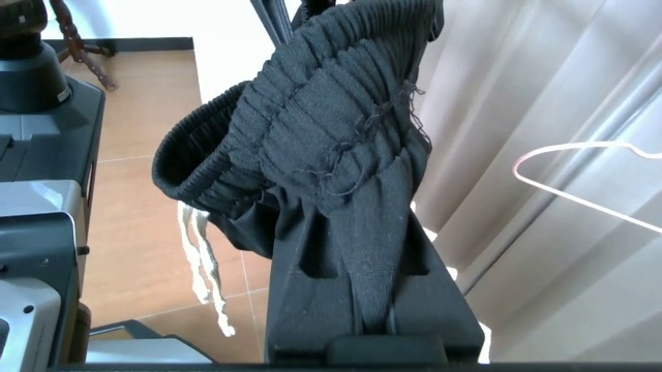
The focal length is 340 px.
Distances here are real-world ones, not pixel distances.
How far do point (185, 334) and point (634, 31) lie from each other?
1.361m

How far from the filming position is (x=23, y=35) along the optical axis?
0.398 m

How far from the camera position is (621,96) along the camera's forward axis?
66.9 centimetres

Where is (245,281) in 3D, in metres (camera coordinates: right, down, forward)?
(-0.303, 0.341, 1.199)

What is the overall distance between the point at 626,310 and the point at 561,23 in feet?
2.189

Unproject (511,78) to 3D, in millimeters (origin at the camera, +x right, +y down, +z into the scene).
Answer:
(481, -289, 873)

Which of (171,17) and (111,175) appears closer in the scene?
(111,175)

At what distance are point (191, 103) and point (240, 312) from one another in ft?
4.021

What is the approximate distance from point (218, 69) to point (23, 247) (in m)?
1.601

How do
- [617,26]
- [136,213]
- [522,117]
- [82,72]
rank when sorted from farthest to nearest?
[82,72], [136,213], [522,117], [617,26]

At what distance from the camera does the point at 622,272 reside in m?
0.742

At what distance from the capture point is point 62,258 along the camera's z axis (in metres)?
0.358

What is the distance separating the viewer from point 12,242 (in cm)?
34.9

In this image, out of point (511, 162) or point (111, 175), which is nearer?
point (511, 162)

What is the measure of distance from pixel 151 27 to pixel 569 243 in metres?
2.456

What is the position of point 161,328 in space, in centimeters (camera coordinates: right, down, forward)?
(-53.8, 45.3, 105.7)

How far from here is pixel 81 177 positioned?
0.415 metres

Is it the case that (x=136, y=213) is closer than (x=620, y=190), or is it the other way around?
(x=620, y=190)

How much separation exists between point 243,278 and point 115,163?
2.764ft

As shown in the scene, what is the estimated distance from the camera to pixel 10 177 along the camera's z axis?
38.7 centimetres

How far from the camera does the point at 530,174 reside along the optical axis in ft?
2.961

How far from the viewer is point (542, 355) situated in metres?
0.993

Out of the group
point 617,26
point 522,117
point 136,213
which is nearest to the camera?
point 617,26
